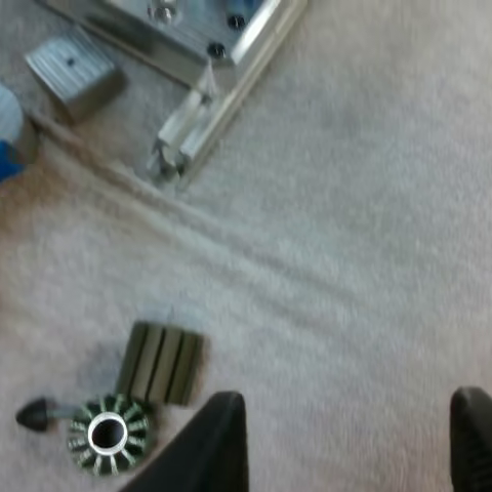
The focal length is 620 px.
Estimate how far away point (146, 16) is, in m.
0.359
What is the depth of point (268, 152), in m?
0.411
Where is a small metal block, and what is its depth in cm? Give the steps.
Pixel: (78, 76)
Endpoints: (47, 92), (104, 54)
Size in pixels = sqrt((104 - 47)**2 + (92 - 54)**2) = 69 px
Actual size ~ 4.1 cm
Distance from the camera = focal length * actual size / size in pixels = 620 * 4.1 / 69 = 36.8 cm
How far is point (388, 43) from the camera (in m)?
0.442
